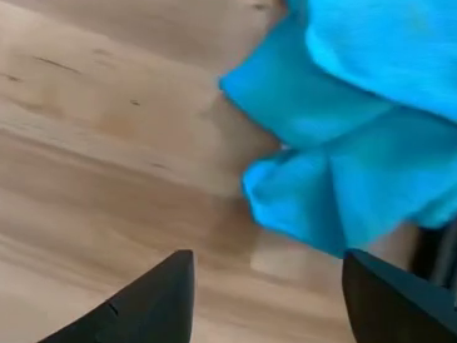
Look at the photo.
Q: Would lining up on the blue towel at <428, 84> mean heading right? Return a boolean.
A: true
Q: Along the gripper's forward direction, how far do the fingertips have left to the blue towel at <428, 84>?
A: Close to 3.4 in.
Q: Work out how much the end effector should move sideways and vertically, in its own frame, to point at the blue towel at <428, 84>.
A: The gripper should go 2.9 in right and 1.6 in up.
